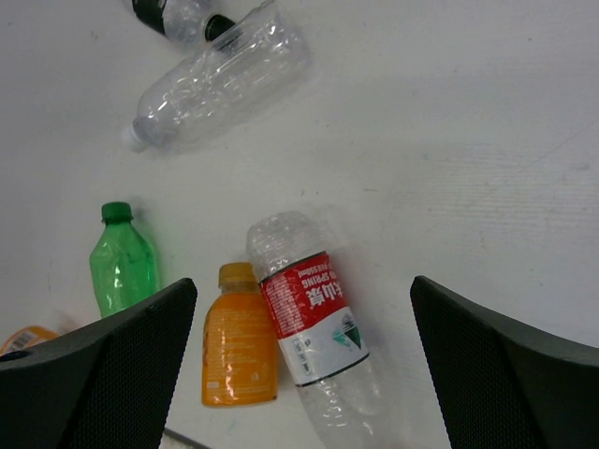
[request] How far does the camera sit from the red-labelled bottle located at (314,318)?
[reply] 265 mm
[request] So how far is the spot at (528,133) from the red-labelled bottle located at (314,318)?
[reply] 204 mm
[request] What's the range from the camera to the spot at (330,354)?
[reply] 259 mm
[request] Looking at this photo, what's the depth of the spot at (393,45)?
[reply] 308 mm
